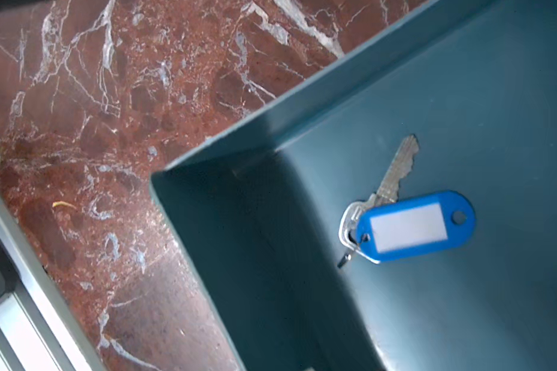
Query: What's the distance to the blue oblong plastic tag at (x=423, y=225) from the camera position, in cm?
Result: roughly 16.9 cm
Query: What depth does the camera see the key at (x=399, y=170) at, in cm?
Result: roughly 17.2 cm
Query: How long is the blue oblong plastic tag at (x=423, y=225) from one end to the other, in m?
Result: roughly 0.049 m
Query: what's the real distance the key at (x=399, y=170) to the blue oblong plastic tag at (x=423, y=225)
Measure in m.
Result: roughly 0.024 m
